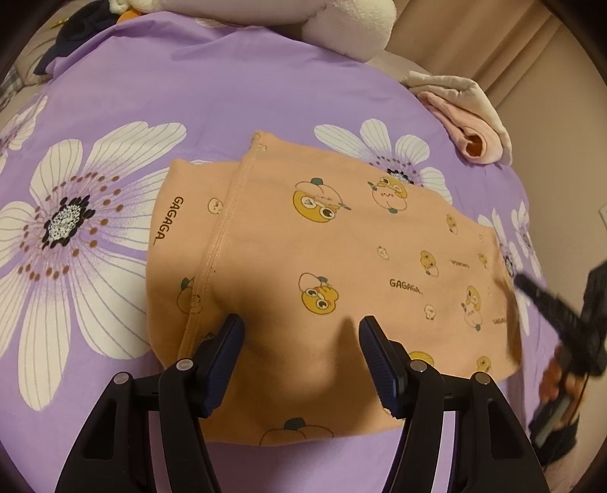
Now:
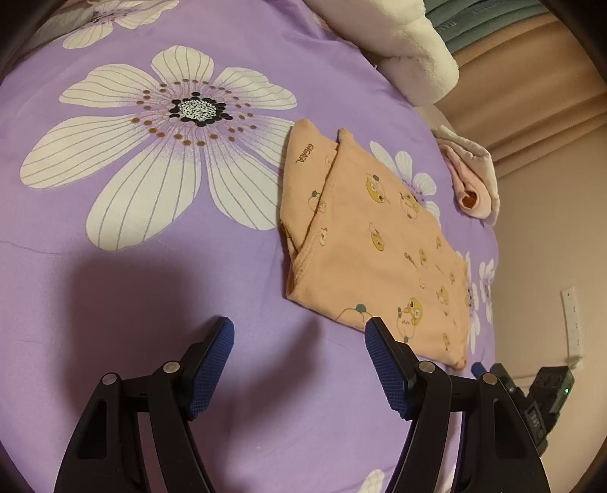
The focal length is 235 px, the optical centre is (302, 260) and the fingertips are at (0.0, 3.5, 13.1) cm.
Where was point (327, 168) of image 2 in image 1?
[214, 218]
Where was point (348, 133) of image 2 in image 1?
[266, 135]
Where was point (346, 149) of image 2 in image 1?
[252, 167]
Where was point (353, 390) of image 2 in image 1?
out of view
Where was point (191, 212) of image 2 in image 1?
[71, 363]
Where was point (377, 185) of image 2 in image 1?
[320, 192]
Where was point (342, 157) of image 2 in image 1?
[240, 186]
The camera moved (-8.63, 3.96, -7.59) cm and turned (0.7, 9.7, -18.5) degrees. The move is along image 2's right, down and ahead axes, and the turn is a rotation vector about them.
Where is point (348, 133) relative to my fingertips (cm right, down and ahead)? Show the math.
Match in image 1: (266, 135)
Lens distortion: too large to triangulate
Depth by eye: about 26.3 cm
Right of the camera: about 5.9 cm
Down from the camera: about -16.1 cm
Offset = (right, down, depth) - fingertips = (5.9, -16.1, 26.3) - (0.0, 3.5, 13.1) = (5.9, -19.6, 13.2) cm
Would closing now pinch that exact spot? no
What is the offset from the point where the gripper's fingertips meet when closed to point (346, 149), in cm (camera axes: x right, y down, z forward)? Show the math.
Match in image 1: (252, 167)
Lens distortion: small
With the camera's turn undone = (252, 167) rotated by (-0.7, -9.7, 18.5) degrees = (243, 149)
Parallax in x = 243 - 346 = -103 px
Pixels from centre = 243 - 302 = -59 px
Depth = (focal length * move right - pixels from centre * move ahead) / parallax = (235 * (-8.63) - (-59) * (-7.59)) / (-103) = (-2028.05 - 447.81) / (-103) = -2475.86 / (-103) = 24.0 cm
Right of the camera: about 5.0 cm
Down from the camera: about -12.4 cm
Offset = (right, down, depth) - fingertips = (5.0, -12.4, 24.0) - (0.0, 3.5, 13.1) = (5.0, -15.9, 10.9) cm
Would closing now pinch that exact spot? no
